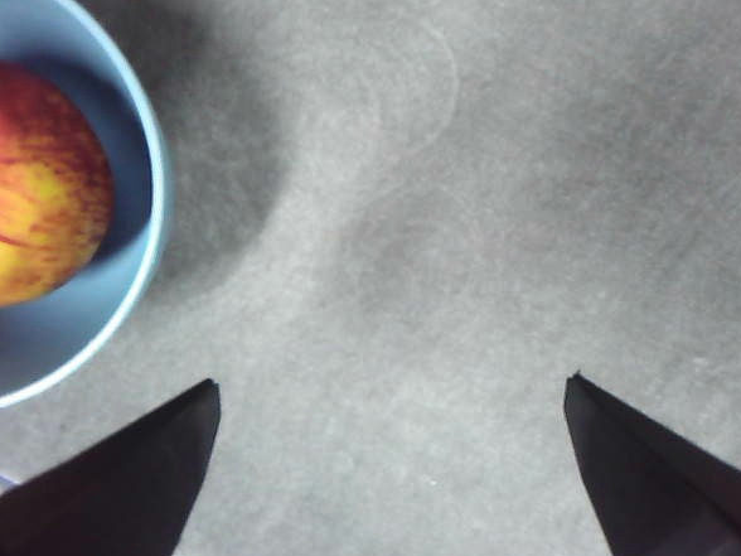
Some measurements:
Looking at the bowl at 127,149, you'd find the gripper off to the right in this shot.
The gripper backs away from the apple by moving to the right.
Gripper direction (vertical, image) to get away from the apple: down.
